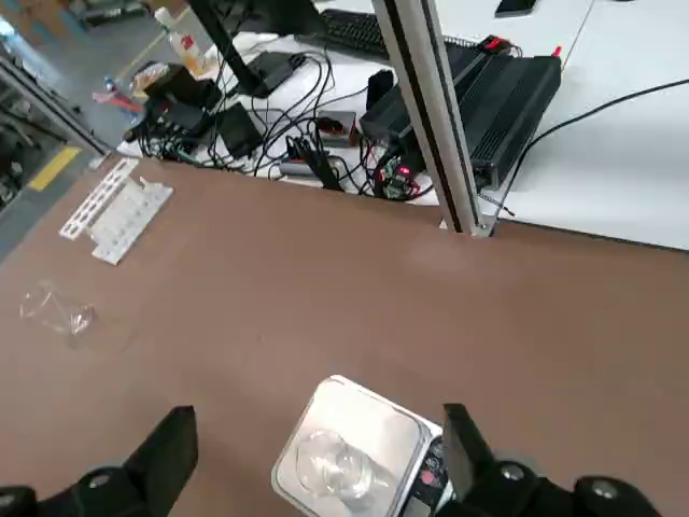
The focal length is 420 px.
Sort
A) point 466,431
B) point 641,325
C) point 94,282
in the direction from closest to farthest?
point 466,431 < point 641,325 < point 94,282

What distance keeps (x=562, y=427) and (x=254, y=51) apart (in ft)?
4.201

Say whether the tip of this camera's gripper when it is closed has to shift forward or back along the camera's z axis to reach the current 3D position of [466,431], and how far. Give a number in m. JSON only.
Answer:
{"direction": "back", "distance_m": 0.039}

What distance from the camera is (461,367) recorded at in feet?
1.644

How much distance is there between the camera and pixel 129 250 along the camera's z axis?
91.8 centimetres

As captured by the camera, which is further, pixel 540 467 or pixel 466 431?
pixel 540 467

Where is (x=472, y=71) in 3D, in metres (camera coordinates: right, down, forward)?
(0.221, -0.331, 0.727)

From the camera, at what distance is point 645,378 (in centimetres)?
42.3

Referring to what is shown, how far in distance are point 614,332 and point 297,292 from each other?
0.429 metres

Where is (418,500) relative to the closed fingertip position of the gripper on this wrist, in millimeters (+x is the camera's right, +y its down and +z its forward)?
(82, 190, 266)

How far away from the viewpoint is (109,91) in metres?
1.118

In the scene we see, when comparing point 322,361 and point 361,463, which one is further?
point 322,361

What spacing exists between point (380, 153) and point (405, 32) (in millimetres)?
414

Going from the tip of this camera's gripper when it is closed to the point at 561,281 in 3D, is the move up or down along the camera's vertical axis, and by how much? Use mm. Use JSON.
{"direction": "up", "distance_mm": 28}

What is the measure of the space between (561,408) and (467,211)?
26.5 centimetres

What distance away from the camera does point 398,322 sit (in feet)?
1.859

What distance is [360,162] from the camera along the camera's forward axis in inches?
31.07

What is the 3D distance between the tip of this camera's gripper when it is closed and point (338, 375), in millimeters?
415

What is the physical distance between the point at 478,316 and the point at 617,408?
17.3cm

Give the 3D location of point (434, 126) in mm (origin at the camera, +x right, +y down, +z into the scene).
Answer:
(97, -147, 456)

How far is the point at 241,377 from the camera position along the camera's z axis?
0.617m

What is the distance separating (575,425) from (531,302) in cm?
14.8

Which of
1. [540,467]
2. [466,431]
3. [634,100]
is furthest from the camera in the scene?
[634,100]

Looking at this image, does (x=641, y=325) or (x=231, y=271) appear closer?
(x=641, y=325)

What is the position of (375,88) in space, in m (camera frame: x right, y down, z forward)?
(0.059, -0.346, 0.839)

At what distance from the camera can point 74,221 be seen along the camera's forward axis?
0.888 metres

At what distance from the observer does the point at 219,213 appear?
0.866 m
